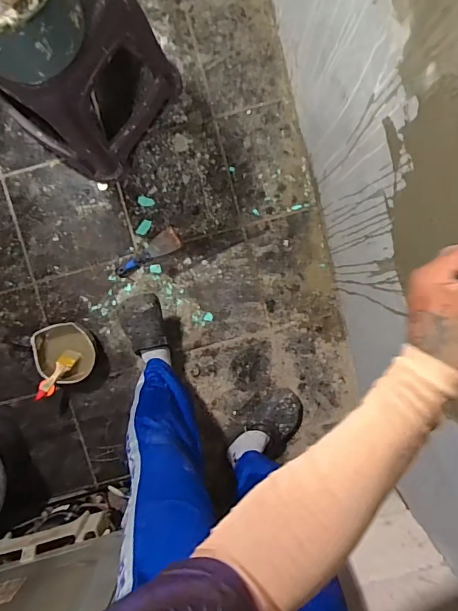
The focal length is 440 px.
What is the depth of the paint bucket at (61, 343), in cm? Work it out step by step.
Edges: (32, 353), (96, 353)
Actual span ≈ 17.5 cm
Apparent span = 96 - 32 = 64 px
Distance from the camera = focal length × actual span / apparent span = 440 × 17.5 / 64 = 120.3 cm
